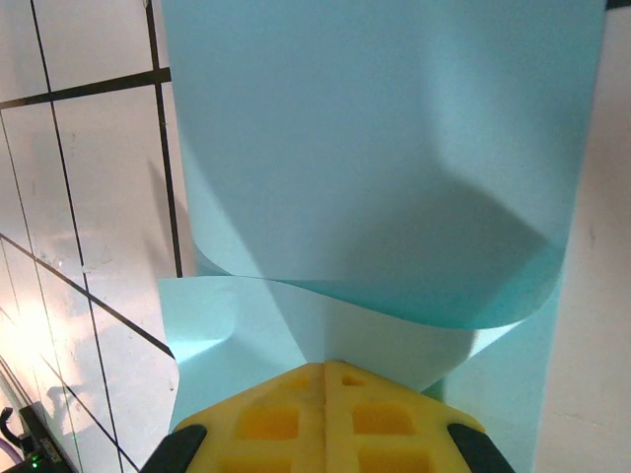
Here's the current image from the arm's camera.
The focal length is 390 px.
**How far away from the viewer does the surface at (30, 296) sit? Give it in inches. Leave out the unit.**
12.2

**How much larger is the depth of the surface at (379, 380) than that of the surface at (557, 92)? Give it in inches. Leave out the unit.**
1.1

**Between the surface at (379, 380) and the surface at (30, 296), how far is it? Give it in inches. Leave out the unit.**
13.2

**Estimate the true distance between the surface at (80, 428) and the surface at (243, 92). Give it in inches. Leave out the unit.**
12.4

